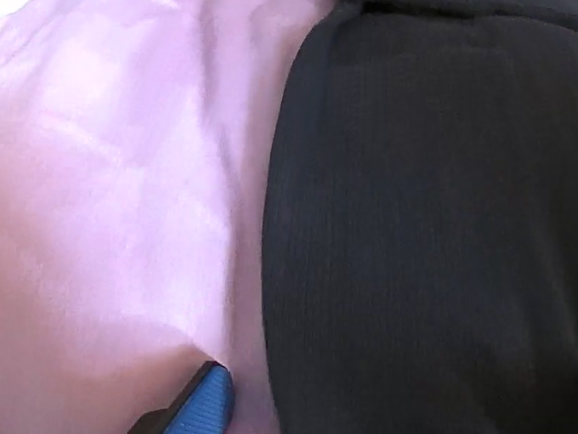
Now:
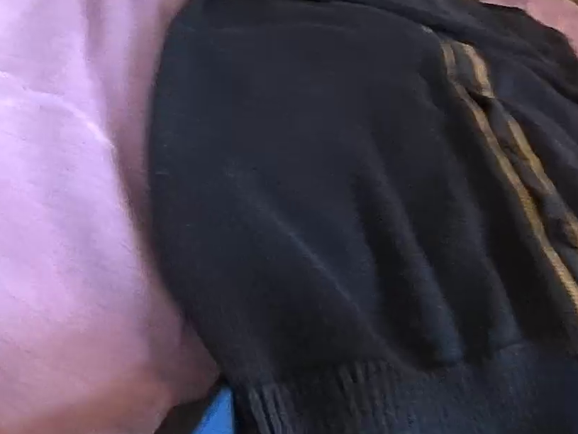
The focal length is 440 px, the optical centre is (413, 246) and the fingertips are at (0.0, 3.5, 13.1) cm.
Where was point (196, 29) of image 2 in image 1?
[323, 68]
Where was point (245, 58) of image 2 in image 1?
[383, 99]
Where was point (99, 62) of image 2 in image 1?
[214, 120]
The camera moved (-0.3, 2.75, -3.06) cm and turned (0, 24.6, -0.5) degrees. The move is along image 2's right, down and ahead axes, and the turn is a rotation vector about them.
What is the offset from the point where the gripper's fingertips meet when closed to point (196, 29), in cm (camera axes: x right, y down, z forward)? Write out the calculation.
In image 1: (323, 68)
Lens distortion: too large to triangulate
Estimated depth ≈ 16.3 cm
Right of the camera ≈ -9.8 cm
Down from the camera ≈ -9.8 cm
Offset = (right, down, depth) − fingertips = (-9.8, -9.8, 16.3) − (0.0, 3.5, 13.1) = (-9.8, -13.3, 3.2) cm
Between the fingers? no
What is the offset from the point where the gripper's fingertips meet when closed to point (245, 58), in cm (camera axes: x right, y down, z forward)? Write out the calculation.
In image 1: (383, 99)
Lens distortion: too large to triangulate
Estimated depth ≈ 16.6 cm
Right of the camera ≈ -7.2 cm
Down from the camera ≈ -8.0 cm
Offset = (right, down, depth) − fingertips = (-7.2, -8.0, 16.6) − (0.0, 3.5, 13.1) = (-7.2, -11.5, 3.5) cm
Between the fingers? no
